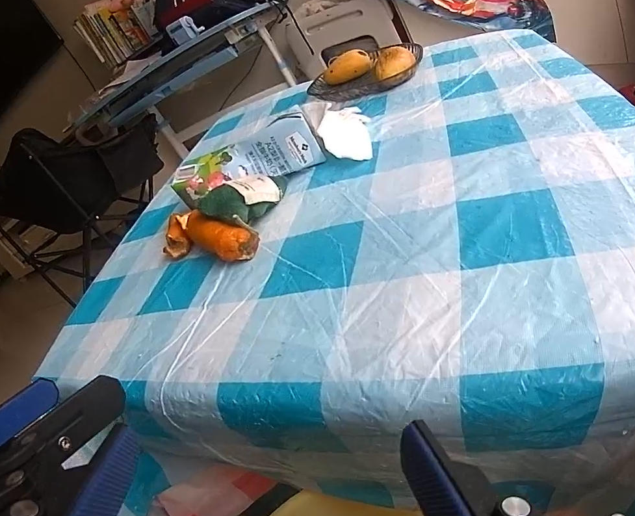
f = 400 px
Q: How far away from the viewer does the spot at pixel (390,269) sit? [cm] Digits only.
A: 19.1
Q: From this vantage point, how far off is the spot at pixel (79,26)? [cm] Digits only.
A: 122.1
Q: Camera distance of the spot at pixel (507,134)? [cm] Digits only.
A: 24.4
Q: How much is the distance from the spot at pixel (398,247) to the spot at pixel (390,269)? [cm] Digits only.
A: 1.7
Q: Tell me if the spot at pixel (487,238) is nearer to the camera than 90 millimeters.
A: no
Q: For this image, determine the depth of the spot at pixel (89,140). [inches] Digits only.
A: 57.3
